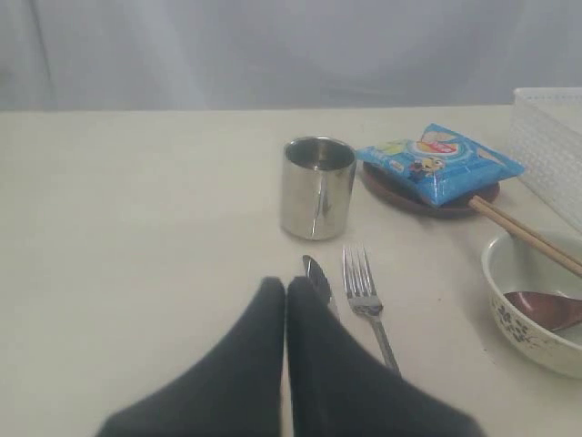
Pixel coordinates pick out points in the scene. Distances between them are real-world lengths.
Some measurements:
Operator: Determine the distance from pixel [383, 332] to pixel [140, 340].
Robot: Around 18.1 centimetres.
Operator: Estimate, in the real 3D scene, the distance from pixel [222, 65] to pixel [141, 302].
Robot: Around 75.3 centimetres.
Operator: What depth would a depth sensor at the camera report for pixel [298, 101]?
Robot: Around 109.5 centimetres.
